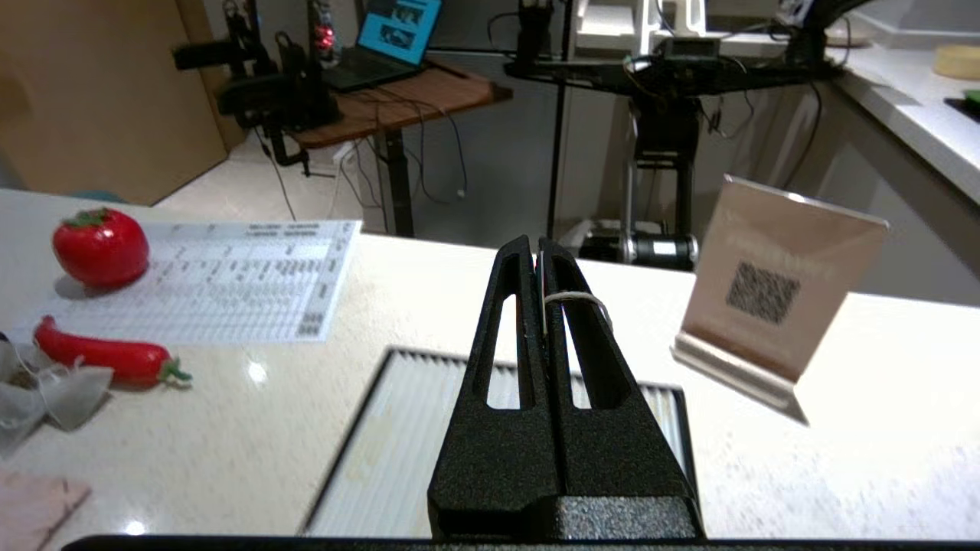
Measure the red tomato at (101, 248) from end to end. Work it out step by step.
True span ≈ 8.3 cm
Opposite edges: (83, 210), (121, 287)
Span in the image = √((121 - 83)² + (287 - 210)²) = 86 px
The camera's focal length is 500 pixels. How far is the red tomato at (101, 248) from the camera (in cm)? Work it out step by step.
Depth = focal length × true span / span in the image = 500 × 8.3 / 86 = 48.3 cm
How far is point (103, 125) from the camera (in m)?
1.929
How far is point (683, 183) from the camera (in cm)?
129.2
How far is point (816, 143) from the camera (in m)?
1.283
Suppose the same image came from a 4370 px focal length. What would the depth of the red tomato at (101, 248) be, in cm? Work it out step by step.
Depth = focal length × true span / span in the image = 4370 × 8.3 / 86 = 421.8 cm
